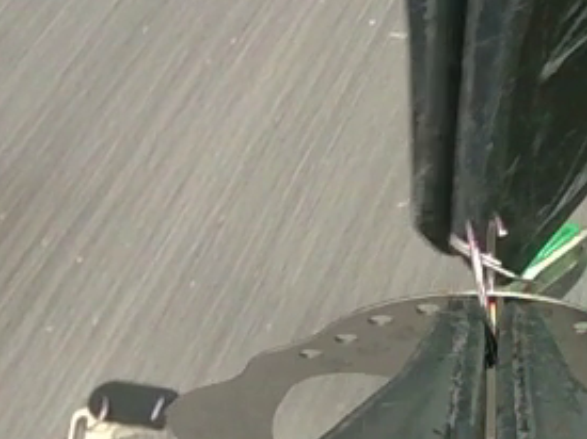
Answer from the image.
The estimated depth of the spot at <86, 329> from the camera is 53 centimetres.
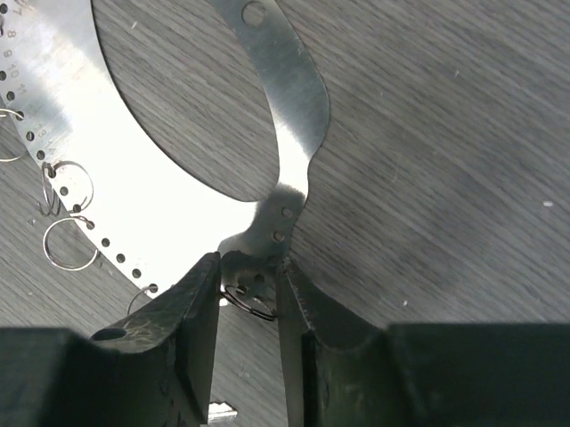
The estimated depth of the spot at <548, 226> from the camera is 14 centimetres.
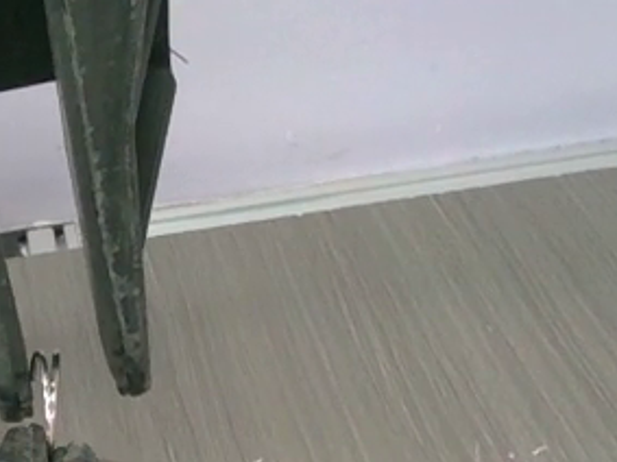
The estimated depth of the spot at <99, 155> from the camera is 14 centimetres.
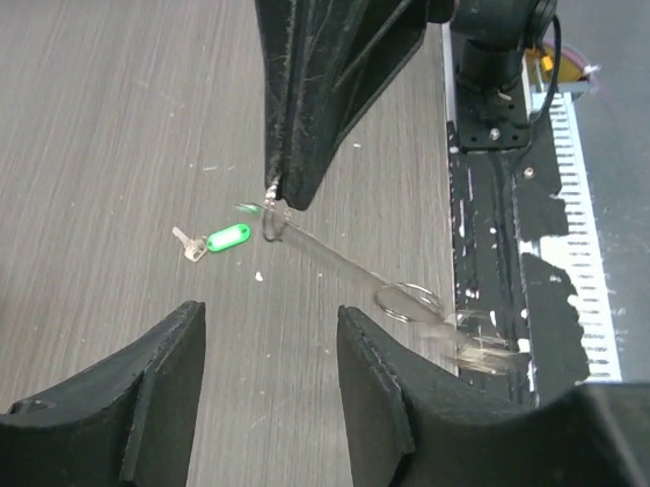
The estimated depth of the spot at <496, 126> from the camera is 55 centimetres.
